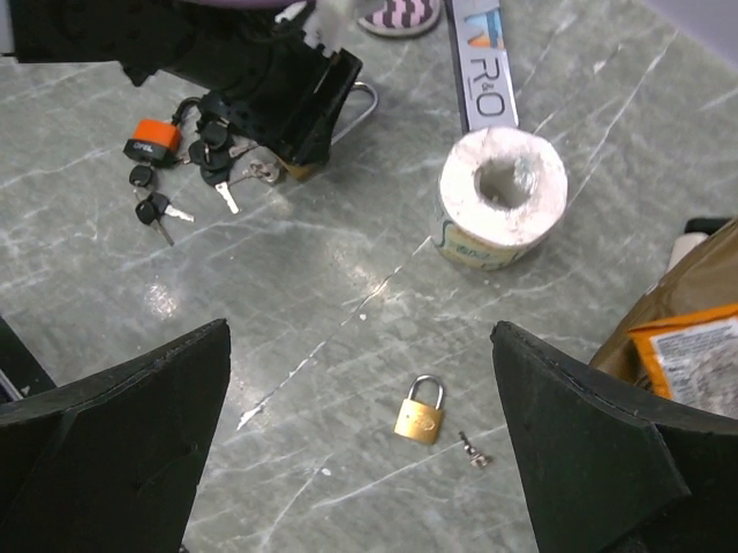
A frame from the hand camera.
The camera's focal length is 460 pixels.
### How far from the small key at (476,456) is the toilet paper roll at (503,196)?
Looks like 22.7 cm.

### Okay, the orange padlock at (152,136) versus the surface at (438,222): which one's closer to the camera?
The surface at (438,222) is closer.

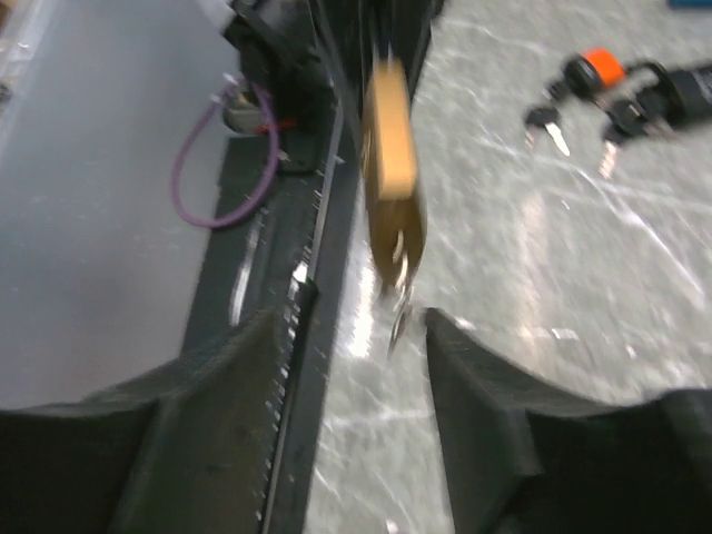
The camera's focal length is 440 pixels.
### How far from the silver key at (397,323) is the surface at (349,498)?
Looks like 15.5 cm.

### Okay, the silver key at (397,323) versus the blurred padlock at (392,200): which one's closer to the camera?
The blurred padlock is closer.

